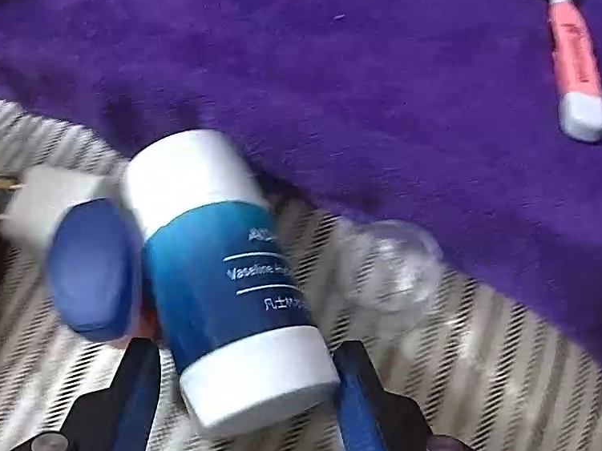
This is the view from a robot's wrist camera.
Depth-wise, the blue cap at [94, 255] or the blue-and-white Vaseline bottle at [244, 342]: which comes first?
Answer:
The blue-and-white Vaseline bottle is closer to the camera.
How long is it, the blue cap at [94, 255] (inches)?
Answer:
1.4 in or so.
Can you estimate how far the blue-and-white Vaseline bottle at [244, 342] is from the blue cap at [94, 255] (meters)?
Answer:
Around 0.045 m.
